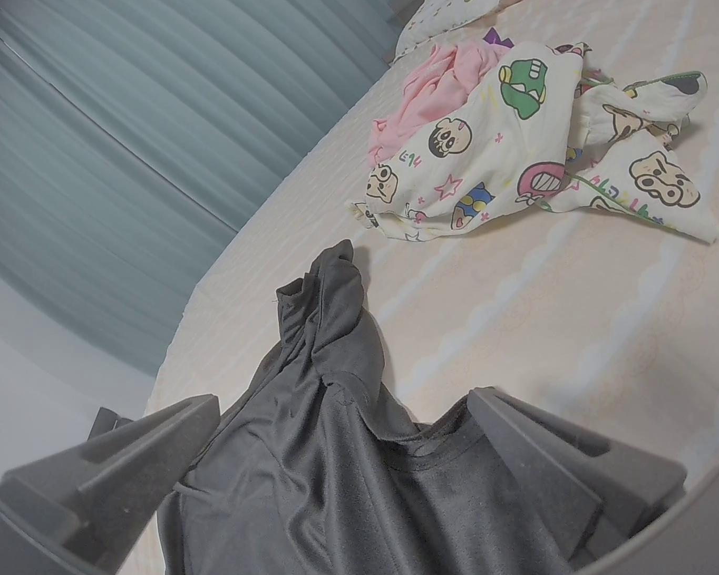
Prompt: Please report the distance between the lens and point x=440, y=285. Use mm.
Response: 236

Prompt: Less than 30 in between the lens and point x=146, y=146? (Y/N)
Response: N

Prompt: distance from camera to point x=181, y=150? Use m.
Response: 1.201

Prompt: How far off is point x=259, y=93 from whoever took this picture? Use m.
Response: 1.174

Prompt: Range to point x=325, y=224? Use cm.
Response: 48.4

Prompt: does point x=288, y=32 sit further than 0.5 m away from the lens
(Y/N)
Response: Y

